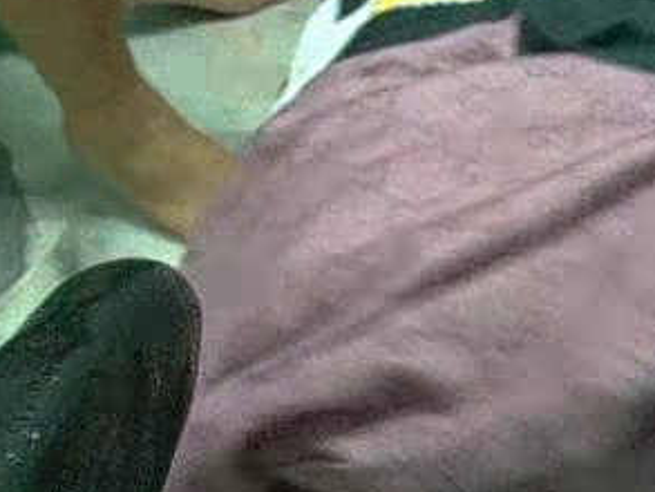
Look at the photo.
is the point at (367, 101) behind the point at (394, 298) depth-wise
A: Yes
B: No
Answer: A
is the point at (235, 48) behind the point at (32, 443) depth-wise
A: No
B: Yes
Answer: B
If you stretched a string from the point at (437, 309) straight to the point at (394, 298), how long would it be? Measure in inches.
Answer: 0.4 in.
